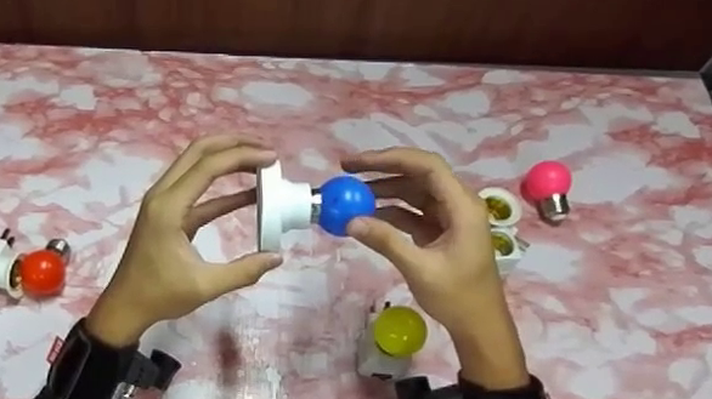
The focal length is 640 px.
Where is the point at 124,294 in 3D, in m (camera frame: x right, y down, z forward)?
(-0.156, 0.065, 0.414)

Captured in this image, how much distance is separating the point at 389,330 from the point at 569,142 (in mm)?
388

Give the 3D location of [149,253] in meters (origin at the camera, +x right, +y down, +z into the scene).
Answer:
(-0.137, 0.036, 0.412)

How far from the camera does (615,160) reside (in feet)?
2.760

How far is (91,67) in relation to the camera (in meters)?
0.750

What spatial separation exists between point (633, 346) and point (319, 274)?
308 mm

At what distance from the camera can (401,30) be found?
0.858 metres

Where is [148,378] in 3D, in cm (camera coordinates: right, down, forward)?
(-15.0, 13.2, 44.7)

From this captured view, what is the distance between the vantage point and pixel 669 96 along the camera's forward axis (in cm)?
92.0

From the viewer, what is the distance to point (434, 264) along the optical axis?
1.487 feet

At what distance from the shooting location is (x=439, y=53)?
0.890 meters

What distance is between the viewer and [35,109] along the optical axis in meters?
0.700

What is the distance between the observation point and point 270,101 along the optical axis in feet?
2.572

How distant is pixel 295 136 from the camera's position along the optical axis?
0.760 meters
